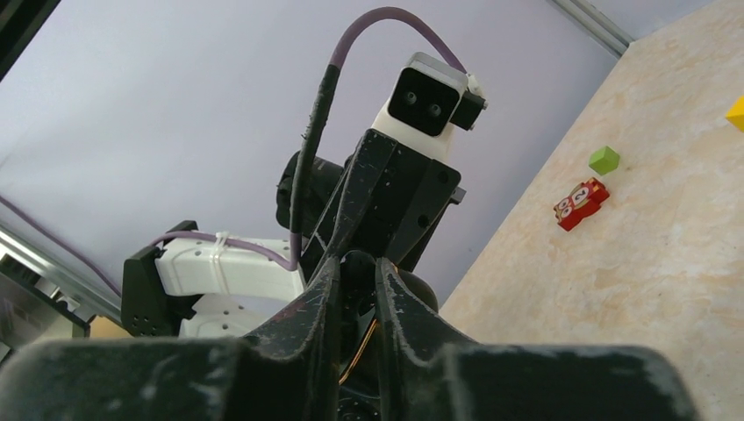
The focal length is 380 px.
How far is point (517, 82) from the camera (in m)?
0.767
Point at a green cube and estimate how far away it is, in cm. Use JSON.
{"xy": [605, 158], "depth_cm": 50.7}
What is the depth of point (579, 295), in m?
0.418
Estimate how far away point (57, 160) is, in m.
0.725
